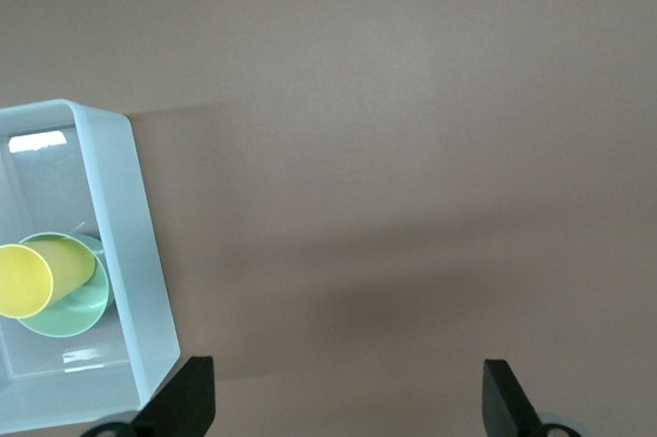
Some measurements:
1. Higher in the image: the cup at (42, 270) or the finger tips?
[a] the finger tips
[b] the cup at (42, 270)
b
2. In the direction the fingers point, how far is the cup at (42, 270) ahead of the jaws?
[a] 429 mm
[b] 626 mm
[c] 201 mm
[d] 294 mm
d
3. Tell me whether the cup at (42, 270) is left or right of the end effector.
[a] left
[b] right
a
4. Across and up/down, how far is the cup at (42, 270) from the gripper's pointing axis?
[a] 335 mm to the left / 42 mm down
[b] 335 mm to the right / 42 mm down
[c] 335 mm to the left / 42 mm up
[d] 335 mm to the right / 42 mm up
a
